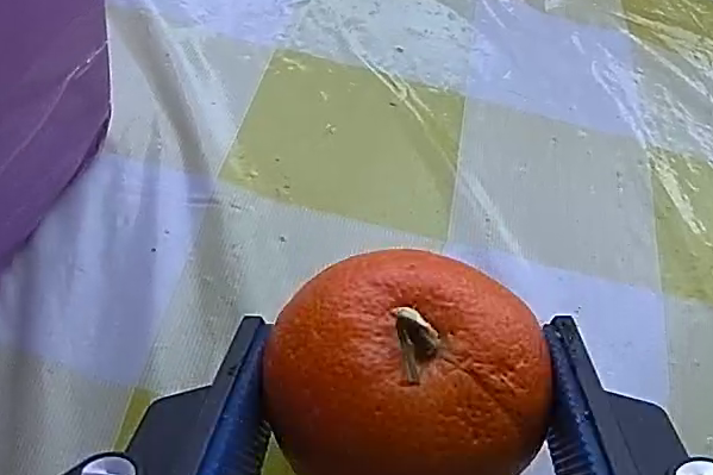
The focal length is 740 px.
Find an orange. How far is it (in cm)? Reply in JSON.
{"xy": [404, 369], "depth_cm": 9.5}
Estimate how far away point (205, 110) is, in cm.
18.8
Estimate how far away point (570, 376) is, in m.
0.10
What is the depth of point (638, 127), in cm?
22.4
